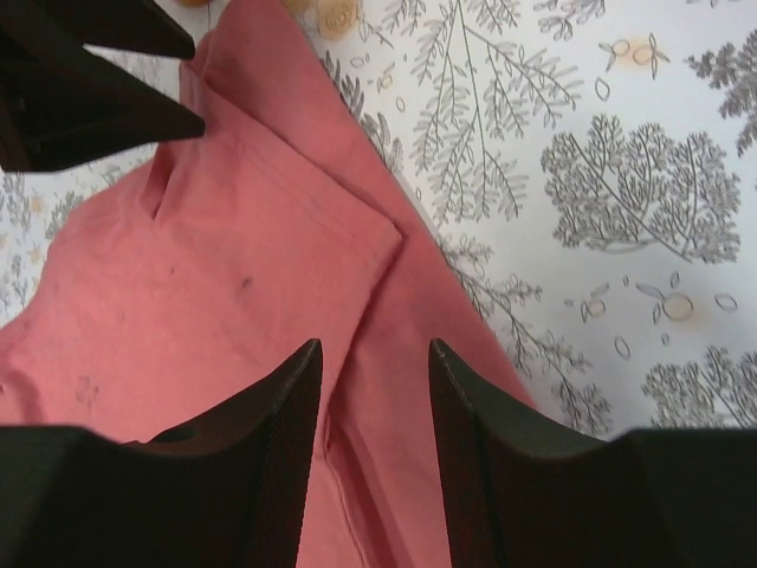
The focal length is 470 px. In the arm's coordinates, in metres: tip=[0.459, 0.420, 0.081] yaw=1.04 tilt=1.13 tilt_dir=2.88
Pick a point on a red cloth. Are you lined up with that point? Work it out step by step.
Red cloth: pixel (266, 236)
Where the gripper would land if lowered straight down: (441, 356)
Gap right in the picture ≈ -0.092 m
Gap up in the picture ≈ 0.063 m
Picture right, in the arm's axes = (cos(yaw), sin(yaw)) = (cos(1.04), sin(1.04)) = (0.506, 0.862)
Picture up, in the arm's axes = (-sin(yaw), cos(yaw)) = (-0.862, 0.506)
Move = gap right × picture right + gap up × picture up = -0.092 × (0.506, 0.862) + 0.063 × (-0.862, 0.506) = (-0.101, -0.047) m
New position = tip + move = (0.459, 0.420) + (-0.101, -0.047) = (0.358, 0.373) m
Length of the move = √((-0.101)² + (-0.047)²) = 0.111 m
Lined up (within 0.02 m)? 0.111 ≥ 0.02, so no
